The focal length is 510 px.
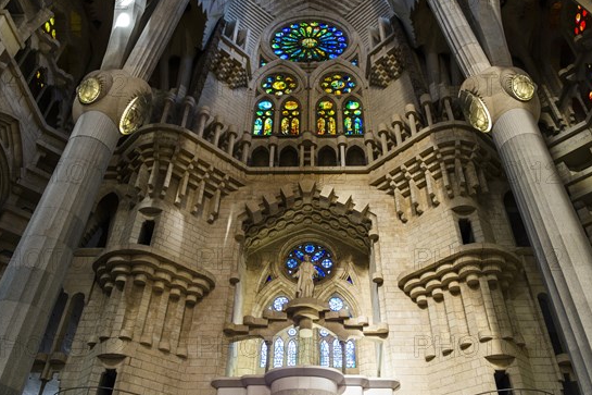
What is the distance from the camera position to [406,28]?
1844cm

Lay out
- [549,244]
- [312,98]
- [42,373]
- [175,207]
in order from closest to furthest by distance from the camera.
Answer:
[549,244] < [42,373] < [175,207] < [312,98]

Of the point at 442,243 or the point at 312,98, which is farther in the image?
the point at 312,98

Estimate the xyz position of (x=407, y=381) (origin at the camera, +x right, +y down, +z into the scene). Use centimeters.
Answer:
(243, 399, 1106)

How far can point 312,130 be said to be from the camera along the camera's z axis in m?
17.3

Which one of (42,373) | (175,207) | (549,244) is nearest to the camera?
(549,244)

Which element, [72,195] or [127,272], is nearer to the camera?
[72,195]

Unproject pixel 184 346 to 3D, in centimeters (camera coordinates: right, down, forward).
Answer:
(-255, 340, 1169)

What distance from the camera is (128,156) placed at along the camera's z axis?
14.2 meters

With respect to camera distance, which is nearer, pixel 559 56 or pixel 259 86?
pixel 559 56

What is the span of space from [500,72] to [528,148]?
2093 millimetres

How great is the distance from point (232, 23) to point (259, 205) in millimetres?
8906

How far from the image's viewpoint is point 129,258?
11.9 m

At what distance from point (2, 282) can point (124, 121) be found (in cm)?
414

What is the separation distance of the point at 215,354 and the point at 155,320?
1556mm

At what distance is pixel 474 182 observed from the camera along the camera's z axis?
1283 centimetres

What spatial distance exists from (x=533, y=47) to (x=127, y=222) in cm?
1329

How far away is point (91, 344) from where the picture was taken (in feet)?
36.5

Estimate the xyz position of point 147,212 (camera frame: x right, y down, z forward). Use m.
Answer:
(-3.80, 0.39, 13.12)

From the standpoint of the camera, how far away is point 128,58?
38.7 ft

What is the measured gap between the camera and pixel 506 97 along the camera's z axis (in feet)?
33.2

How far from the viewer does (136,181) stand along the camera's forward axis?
13612mm

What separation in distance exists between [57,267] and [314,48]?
15672 millimetres
